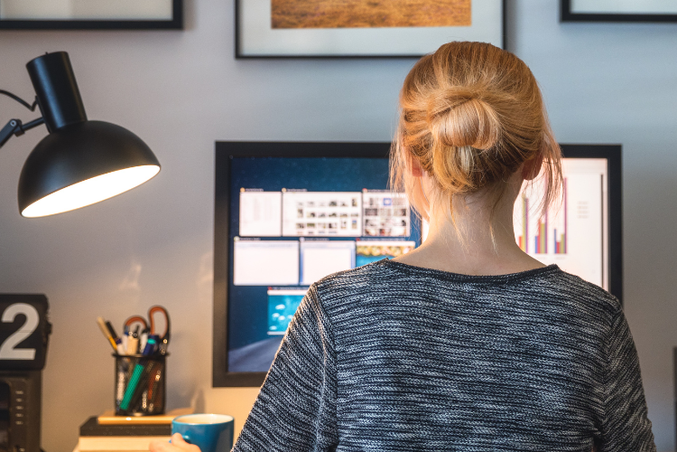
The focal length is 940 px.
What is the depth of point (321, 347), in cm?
84.6
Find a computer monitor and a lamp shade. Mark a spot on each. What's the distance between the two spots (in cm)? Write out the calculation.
Computer monitor: pixel (365, 225), depth ≈ 151.4 cm
Lamp shade: pixel (77, 148), depth ≈ 104.9 cm
Difference in the image plane ≈ 28.8 cm
Depth difference = 151.4 - 104.9 = 46.5 cm
Distance = √(difference in the image plane² + depth difference²) = √(28.8² + 46.5²) = 54.7 cm
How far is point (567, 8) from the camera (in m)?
1.622
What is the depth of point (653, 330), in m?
1.648
